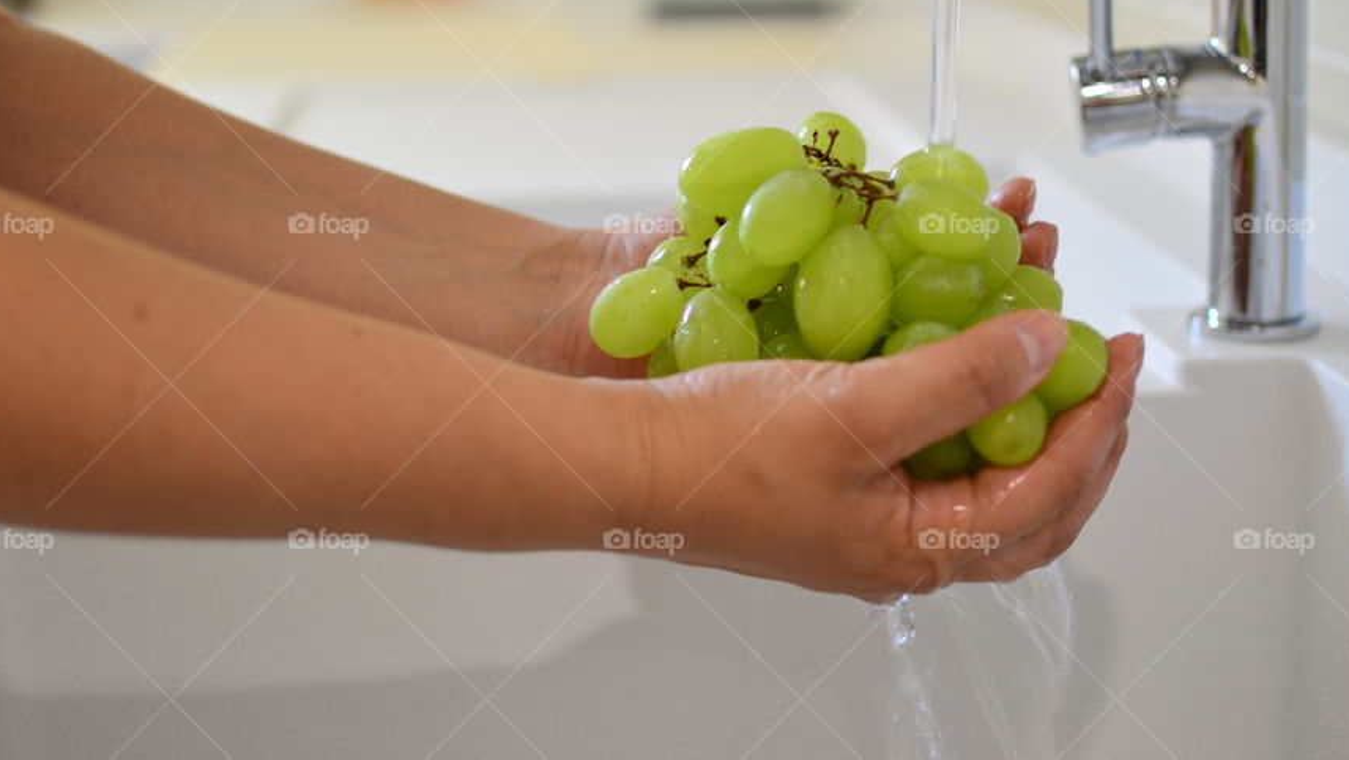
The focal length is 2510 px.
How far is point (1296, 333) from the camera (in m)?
0.989
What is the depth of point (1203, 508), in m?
0.959
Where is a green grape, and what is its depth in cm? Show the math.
Location: (843, 294)
Edges: (834, 358), (853, 226)
Span in pixels = sqrt((853 - 834)^2 + (358 - 226)^2) = 133 px
Physical span: about 4.3 cm
Depth = focal length * physical span / span in pixels = 2510 * 4.3 / 133 = 81.2 cm
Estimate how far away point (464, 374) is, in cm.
72.9
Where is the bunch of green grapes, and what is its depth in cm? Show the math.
Location: (840, 273)
Edges: (665, 240), (1105, 344)
Span in pixels = sqrt((1105 - 665)^2 + (344 - 240)^2) = 452 px
Physical span: about 14.9 cm
Depth = focal length * physical span / span in pixels = 2510 * 14.9 / 452 = 82.7 cm
